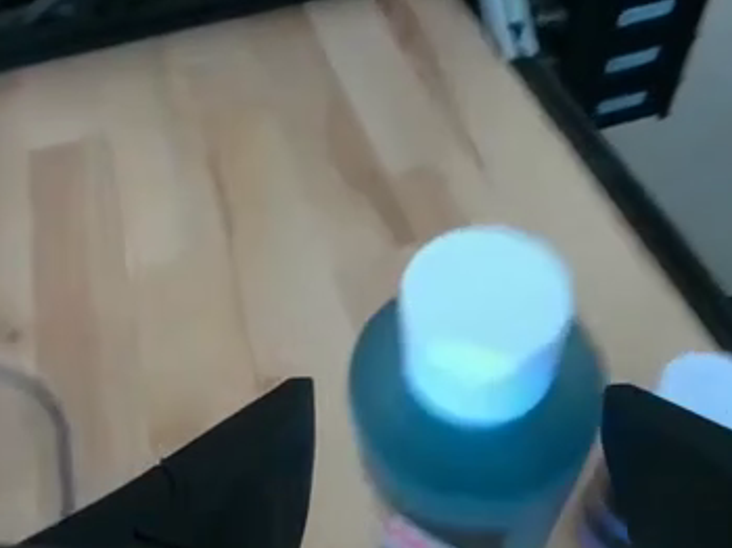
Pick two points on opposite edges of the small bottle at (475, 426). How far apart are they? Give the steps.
True size ≈ 4.7 cm
Endpoints: (349, 369), (578, 473)
Size in the image = √((578 − 349)² + (473 − 369)²) = 252 px
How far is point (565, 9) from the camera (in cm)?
51.7
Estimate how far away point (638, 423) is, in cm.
9.3
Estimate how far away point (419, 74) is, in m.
0.399
